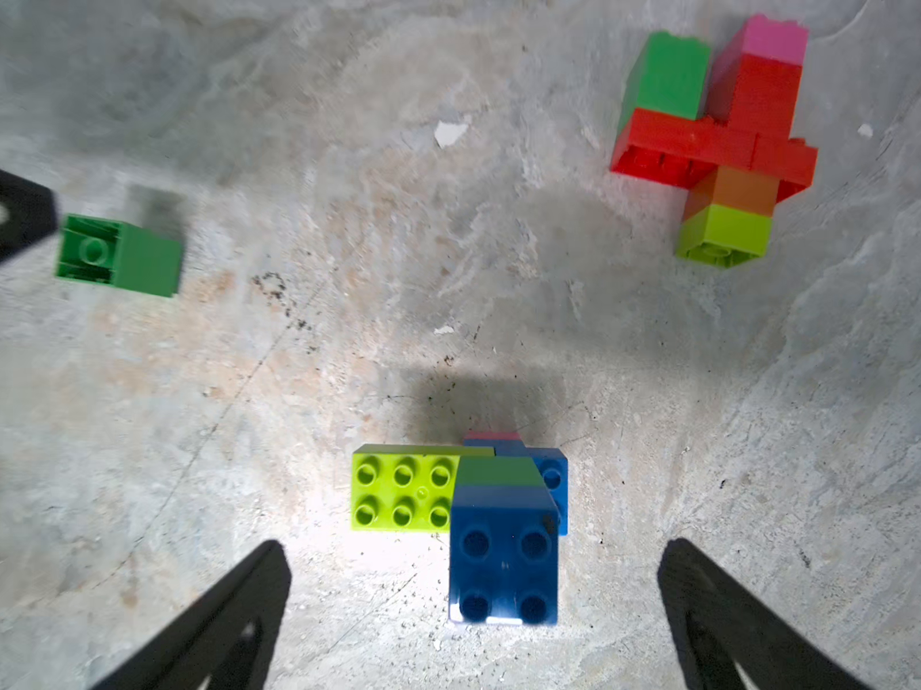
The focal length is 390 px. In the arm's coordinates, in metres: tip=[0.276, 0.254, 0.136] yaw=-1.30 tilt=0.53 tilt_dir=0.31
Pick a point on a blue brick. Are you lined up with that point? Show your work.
Blue brick: pixel (503, 585)
Where the gripper would land: (469, 535)
Error right in the image ~ 0.010 m
Error up in the image ~ -0.013 m
Image right, in the arm's axes = (cos(yaw), sin(yaw)) = (cos(-1.30), sin(-1.30)) = (0.267, -0.964)
Image up, in the arm's axes = (-sin(yaw), cos(yaw)) = (0.964, 0.267)
Move = error right * image right + error up * image up = 0.010 * (0.267, -0.964) + (-0.013) * (0.964, 0.267) = (-0.010, -0.013) m
New position = tip + move = (0.276, 0.254) + (-0.010, -0.013) = (0.266, 0.241) m
Length of the move = sqrt((-0.010)**2 + (-0.013)**2) = 0.016 m
Lined up (within 0.02 m)? 0.016 < 0.02, so yes
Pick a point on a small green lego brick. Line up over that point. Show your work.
Small green lego brick: pixel (111, 252)
Where the gripper would land: (469, 535)
Error right in the image ~ -0.187 m
Error up in the image ~ 0.100 m
Image right, in the arm's axes = (cos(yaw), sin(yaw)) = (cos(-1.30), sin(-1.30)) = (0.267, -0.964)
Image up, in the arm's axes = (-sin(yaw), cos(yaw)) = (0.964, 0.267)
Move = error right * image right + error up * image up = -0.187 * (0.267, -0.964) + 0.100 * (0.964, 0.267) = (0.046, 0.207) m
New position = tip + move = (0.276, 0.254) + (0.046, 0.207) = (0.322, 0.461) m
Length of the move = sqrt(0.046**2 + 0.207**2) = 0.212 m
Lined up already (within 0.02 m)? 0.212 >= 0.02, so no
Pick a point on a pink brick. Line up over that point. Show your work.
Pink brick: pixel (772, 39)
Where the gripper would land: (469, 535)
Error right in the image ~ 0.160 m
Error up in the image ~ 0.209 m
Image right, in the arm's axes = (cos(yaw), sin(yaw)) = (cos(-1.30), sin(-1.30)) = (0.267, -0.964)
Image up, in the arm's axes = (-sin(yaw), cos(yaw)) = (0.964, 0.267)
Move = error right * image right + error up * image up = 0.160 * (0.267, -0.964) + 0.209 * (0.964, 0.267) = (0.244, -0.098) m
New position = tip + move = (0.276, 0.254) + (0.244, -0.098) = (0.520, 0.156) m
Length of the move = sqrt(0.244**2 + (-0.098)**2) = 0.263 m
Lined up already (within 0.02 m)? 0.263 >= 0.02, so no
